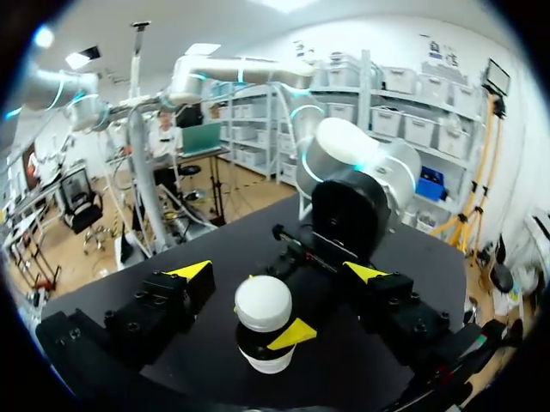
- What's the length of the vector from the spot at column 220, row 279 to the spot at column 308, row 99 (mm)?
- 523 mm.
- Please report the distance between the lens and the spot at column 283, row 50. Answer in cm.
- 224.2 cm.
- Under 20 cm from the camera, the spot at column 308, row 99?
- No.
